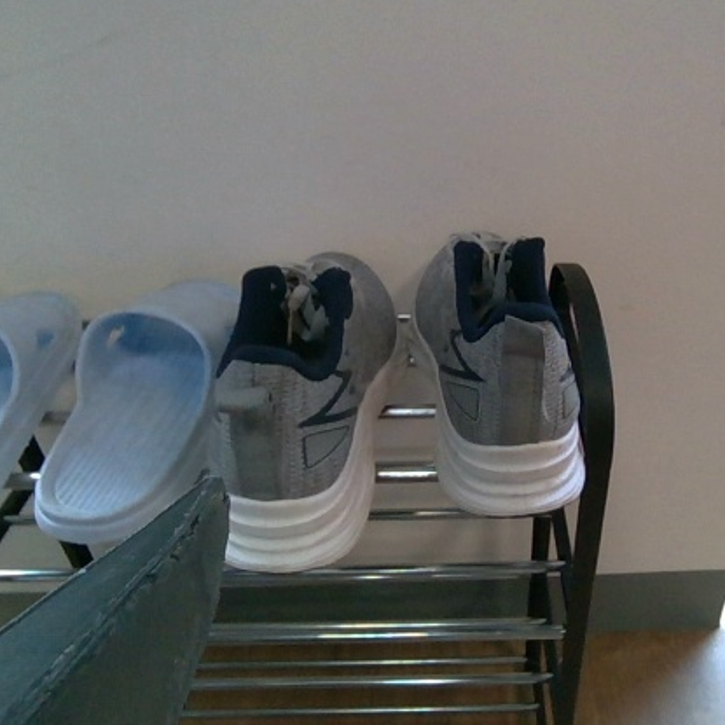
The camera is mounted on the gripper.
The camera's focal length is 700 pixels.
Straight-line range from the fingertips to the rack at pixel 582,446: 26.5 cm.
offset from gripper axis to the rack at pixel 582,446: Right by 5.3 cm, down by 15.4 cm.
